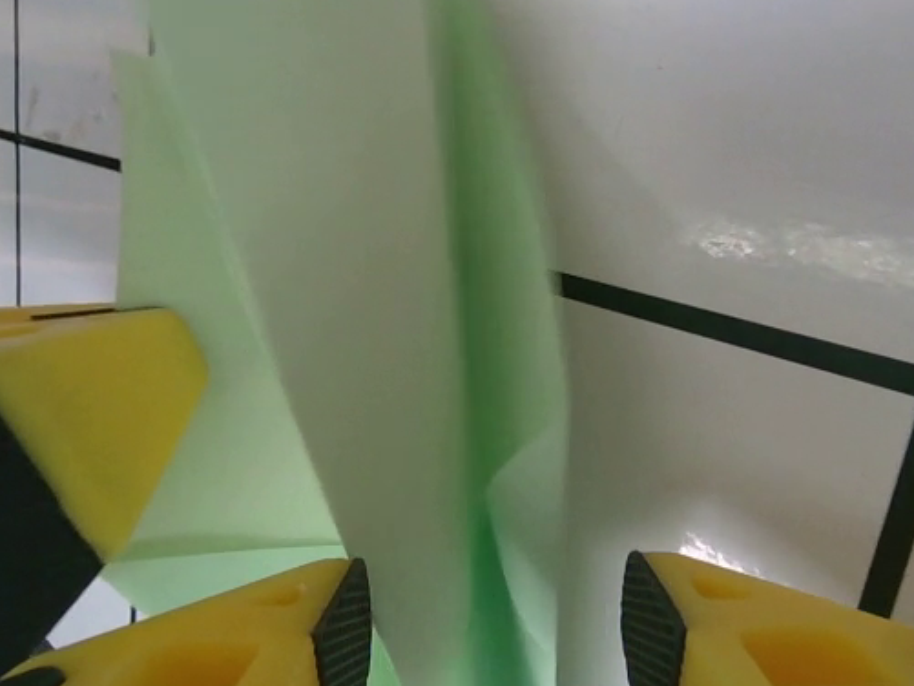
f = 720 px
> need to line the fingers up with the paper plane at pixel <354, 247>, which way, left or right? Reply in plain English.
Relative to the end effector, the paper plane at pixel <354, 247> falls on the left.
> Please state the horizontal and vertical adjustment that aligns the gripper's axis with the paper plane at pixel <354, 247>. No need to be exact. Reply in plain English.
To line the gripper up with the paper plane at pixel <354, 247> in its own frame, it should move 2 cm left and 3 cm up.
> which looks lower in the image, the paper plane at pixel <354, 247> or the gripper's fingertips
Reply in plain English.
The gripper's fingertips are lower in the image.
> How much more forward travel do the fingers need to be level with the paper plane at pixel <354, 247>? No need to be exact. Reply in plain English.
Depth-wise, along the approach, the paper plane at pixel <354, 247> lies in front of the fingers by 4 cm.
